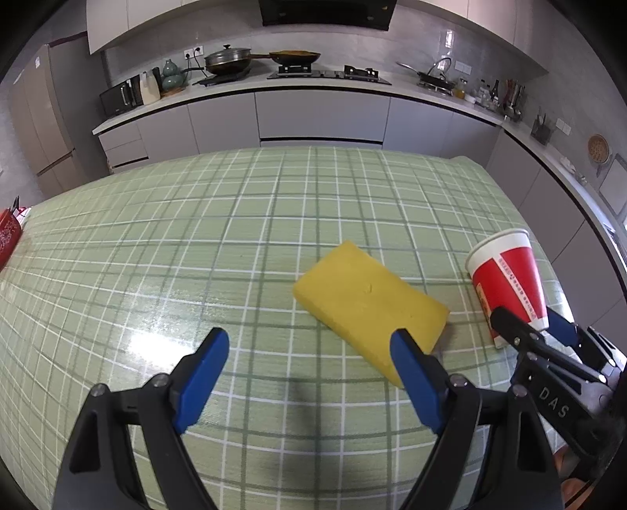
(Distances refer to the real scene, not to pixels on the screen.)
The straight-line distance between the point at (x=383, y=428) and the point at (x=479, y=195) is 34.3 cm.
Of the point at (x=479, y=195) and the point at (x=448, y=164), the lower depth value goes to the point at (x=479, y=195).
Measured from the camera, the point at (x=383, y=428) is 12.7 cm away.
Looking through the camera, the point at (x=394, y=208) is about 25.3 cm away.
The straight-line distance between the point at (x=318, y=425) and the point at (x=394, y=208) is 22.7 cm.
In the real scene, the point at (x=345, y=141) and the point at (x=204, y=305) are separated by 144.5 cm, point to point.
The camera sees the point at (x=204, y=305) at a depth of 18.4 cm.
